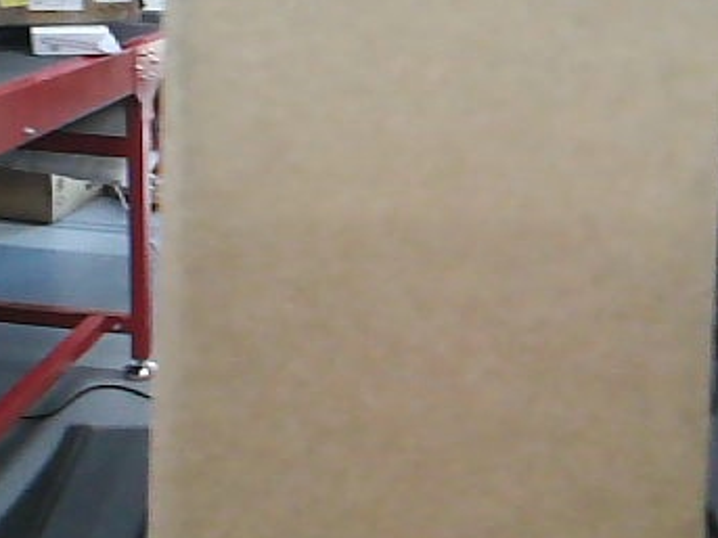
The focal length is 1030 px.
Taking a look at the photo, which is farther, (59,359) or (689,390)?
(59,359)

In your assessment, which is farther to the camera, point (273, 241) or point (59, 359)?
point (59, 359)

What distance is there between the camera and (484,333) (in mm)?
84

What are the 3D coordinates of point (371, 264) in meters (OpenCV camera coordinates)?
(0.001, 0.000, 0.083)

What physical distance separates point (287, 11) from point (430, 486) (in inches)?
1.58

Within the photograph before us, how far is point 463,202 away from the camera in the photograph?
82mm

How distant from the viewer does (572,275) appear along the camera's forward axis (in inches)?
3.26

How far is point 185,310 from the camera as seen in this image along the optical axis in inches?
3.33

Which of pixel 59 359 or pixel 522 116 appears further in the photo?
pixel 59 359

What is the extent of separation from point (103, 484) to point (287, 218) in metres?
0.03

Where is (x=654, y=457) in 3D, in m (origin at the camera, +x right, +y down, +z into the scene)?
(0.024, 0.015, 0.085)

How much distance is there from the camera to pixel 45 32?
1976 mm

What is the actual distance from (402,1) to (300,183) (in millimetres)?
17

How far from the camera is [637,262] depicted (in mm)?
83

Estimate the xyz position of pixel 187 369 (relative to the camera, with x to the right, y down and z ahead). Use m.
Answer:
(-0.014, 0.008, 0.085)

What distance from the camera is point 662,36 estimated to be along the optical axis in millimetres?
80

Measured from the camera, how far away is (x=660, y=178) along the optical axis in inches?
3.21

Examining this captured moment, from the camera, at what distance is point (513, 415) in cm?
8.5

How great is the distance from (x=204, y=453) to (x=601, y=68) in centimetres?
4.4
